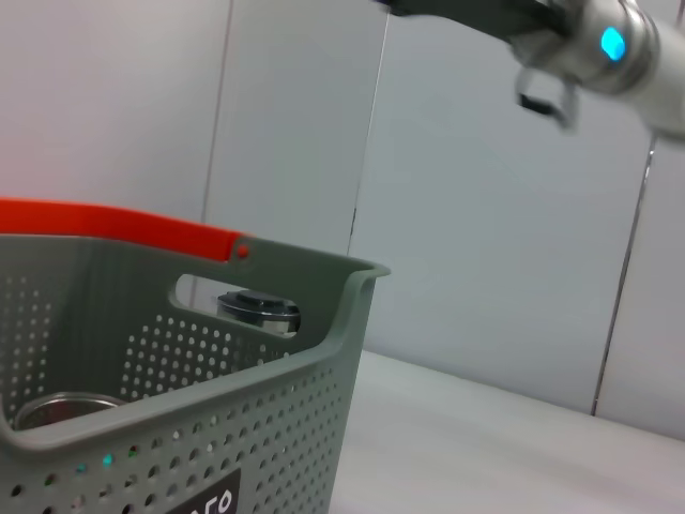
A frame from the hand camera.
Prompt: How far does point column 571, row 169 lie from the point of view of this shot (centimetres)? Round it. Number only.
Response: 86

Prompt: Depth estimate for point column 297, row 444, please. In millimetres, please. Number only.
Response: 320

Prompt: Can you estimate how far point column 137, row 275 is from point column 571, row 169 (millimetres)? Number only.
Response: 600

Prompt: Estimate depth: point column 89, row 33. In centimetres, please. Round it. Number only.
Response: 50

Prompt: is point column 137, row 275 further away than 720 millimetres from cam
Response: No.

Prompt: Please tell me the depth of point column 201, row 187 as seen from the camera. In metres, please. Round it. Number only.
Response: 0.65

